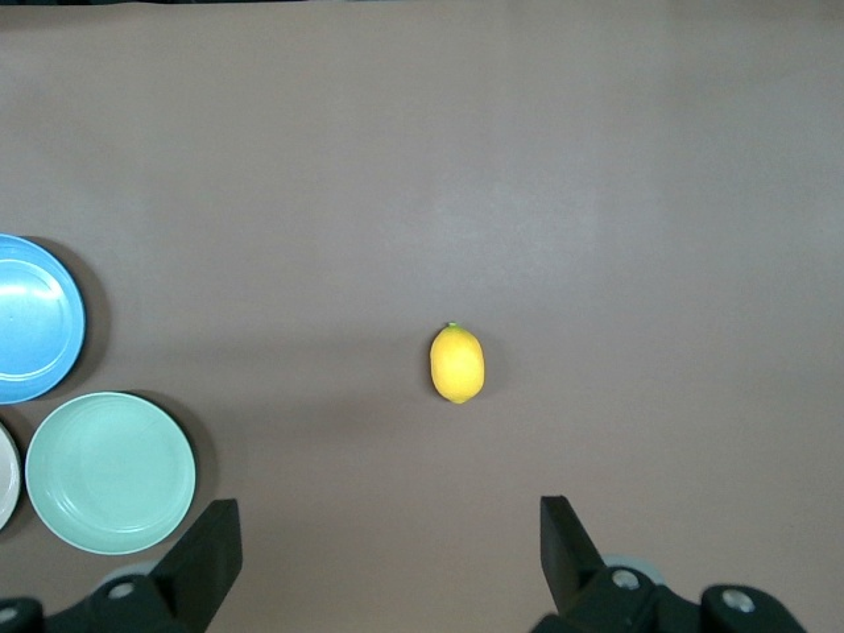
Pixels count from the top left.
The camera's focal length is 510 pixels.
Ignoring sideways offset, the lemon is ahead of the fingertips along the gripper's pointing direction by 0.41 metres.
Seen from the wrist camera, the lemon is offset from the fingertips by 0.05 metres to the right.
